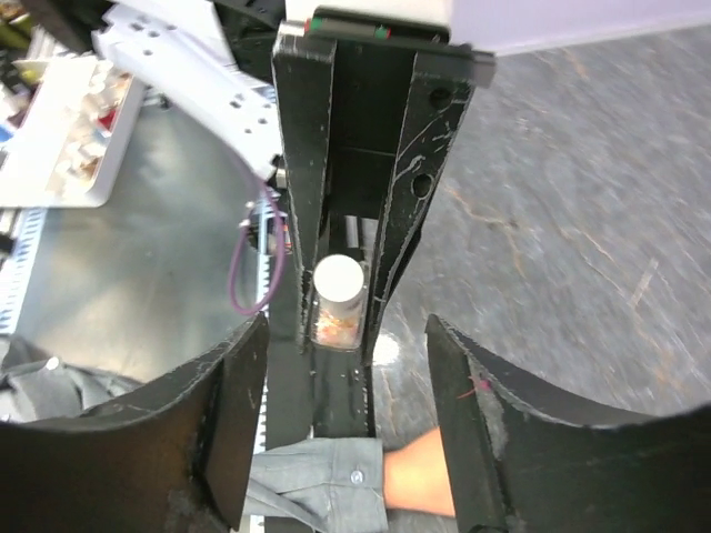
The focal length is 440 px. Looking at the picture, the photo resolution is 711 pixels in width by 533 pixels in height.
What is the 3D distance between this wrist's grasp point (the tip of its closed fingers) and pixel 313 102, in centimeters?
7.9

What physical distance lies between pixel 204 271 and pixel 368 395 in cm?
26.6

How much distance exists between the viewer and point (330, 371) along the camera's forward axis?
0.49 meters

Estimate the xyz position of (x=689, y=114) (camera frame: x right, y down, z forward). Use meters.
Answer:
(0.436, -0.198, 0.558)

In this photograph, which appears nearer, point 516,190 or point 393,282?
point 393,282

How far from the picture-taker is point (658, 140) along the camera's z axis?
550 mm

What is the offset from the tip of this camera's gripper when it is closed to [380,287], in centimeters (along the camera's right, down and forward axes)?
(1.3, -1.3, 3.0)

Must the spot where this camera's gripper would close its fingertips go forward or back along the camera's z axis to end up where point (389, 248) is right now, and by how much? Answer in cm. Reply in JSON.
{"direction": "forward", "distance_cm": 2.5}

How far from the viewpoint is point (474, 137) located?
593mm

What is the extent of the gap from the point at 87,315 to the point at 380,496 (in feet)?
1.43

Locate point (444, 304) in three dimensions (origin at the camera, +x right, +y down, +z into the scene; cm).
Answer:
(10.7, 4.3, 50.7)

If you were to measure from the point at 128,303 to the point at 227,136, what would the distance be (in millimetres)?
278

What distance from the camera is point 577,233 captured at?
1.696 feet

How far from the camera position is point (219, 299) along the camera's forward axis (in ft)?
1.80

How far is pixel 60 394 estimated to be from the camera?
1.529 ft

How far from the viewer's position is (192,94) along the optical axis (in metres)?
0.40

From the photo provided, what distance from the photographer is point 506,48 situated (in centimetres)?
65.0

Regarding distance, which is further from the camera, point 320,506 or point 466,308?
point 466,308

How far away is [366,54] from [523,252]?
42.1cm

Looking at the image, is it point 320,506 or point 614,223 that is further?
point 614,223

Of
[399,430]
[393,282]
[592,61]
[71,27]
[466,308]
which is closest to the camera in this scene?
[393,282]

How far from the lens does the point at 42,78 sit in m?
0.72

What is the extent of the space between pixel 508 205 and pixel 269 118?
0.31 metres

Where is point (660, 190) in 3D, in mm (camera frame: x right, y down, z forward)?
(373, -94, 523)

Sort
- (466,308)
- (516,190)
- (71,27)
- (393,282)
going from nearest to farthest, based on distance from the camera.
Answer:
(393,282) < (71,27) < (466,308) < (516,190)

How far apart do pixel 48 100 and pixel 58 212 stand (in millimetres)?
191

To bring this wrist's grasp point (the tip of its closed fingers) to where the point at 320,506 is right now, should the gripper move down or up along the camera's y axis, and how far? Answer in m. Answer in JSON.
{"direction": "down", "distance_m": 0.201}
